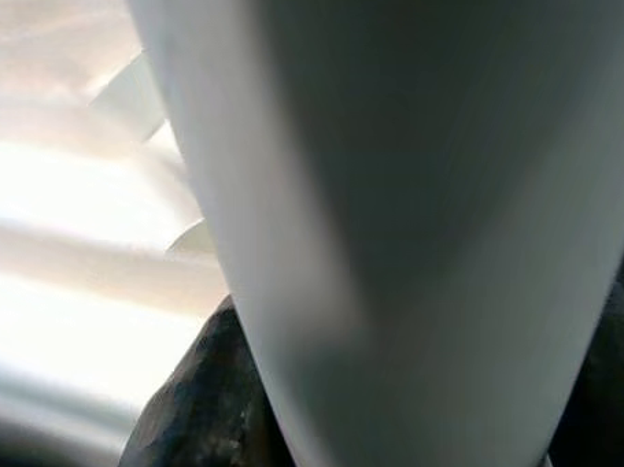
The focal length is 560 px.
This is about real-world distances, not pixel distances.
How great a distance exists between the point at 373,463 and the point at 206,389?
20mm

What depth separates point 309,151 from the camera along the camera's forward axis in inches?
1.93

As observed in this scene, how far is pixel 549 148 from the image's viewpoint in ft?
0.156

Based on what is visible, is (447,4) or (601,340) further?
(601,340)

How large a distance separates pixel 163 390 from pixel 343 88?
0.042 m

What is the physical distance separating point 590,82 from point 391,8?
1.8 centimetres

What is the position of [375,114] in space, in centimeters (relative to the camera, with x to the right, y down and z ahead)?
(0.5, -1.0, 4.5)

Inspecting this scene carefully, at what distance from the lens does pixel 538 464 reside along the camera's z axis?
0.063 m

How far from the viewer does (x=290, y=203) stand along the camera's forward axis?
53 mm

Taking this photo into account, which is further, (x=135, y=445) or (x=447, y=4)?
(x=135, y=445)

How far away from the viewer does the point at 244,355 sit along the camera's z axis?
6.6 cm

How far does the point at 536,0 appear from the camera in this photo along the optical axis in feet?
0.133

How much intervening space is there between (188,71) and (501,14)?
0.029 meters

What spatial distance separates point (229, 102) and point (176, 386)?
34mm

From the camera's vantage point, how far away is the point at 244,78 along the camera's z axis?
49 millimetres

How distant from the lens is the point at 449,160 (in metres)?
0.047

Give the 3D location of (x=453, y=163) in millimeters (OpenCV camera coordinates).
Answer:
(12, -6, 47)

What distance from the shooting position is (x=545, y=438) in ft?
0.202

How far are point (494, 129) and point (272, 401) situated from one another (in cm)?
3.9

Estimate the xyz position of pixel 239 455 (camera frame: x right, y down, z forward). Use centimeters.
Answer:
(-0.7, 2.3, 5.9)
